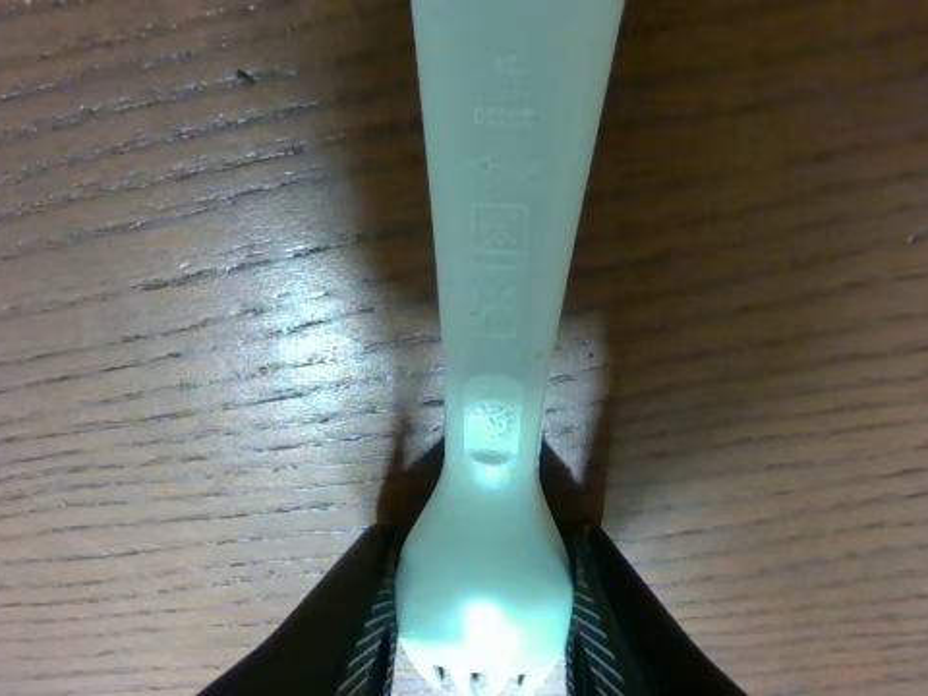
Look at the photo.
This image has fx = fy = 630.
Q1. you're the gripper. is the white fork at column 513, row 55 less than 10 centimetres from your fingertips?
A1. Yes.

